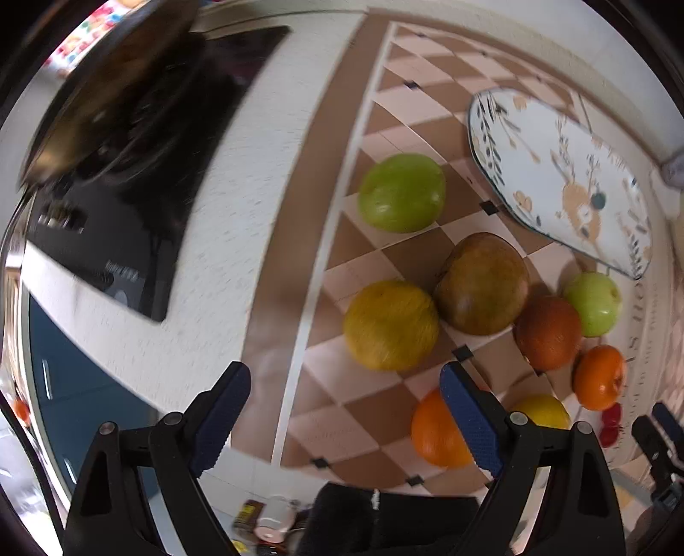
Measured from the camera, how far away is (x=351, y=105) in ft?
0.603

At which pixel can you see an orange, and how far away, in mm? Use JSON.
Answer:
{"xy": [436, 432], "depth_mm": 130}

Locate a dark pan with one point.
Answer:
[107, 99]

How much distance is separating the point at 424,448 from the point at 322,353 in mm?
92

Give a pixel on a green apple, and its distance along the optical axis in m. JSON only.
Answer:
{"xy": [402, 193], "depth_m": 0.129}

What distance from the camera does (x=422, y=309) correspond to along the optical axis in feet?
0.448

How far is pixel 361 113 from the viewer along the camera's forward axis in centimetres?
18.3

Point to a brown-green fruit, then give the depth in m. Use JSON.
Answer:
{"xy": [483, 285], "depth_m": 0.115}

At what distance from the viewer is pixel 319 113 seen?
0.185 metres

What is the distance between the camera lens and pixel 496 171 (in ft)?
0.523

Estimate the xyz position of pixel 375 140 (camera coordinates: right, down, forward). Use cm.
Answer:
(2.5, -11.7, 18.0)

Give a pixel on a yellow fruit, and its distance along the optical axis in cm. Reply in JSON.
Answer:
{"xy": [391, 325], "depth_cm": 13.1}

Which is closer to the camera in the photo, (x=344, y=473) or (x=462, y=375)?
(x=462, y=375)

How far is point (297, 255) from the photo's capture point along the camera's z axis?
17.9 centimetres

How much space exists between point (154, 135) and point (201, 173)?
0.309ft

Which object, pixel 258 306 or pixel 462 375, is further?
pixel 258 306

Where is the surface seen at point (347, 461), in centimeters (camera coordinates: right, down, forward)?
(0.2, 12.9, 16.7)

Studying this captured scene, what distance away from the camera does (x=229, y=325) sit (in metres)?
0.180

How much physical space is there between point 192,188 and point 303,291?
0.138 m

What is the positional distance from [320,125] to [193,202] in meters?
0.125

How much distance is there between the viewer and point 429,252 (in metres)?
0.172

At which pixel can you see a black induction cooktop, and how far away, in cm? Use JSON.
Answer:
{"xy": [141, 205], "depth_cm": 19.1}

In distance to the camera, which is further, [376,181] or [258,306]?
[258,306]
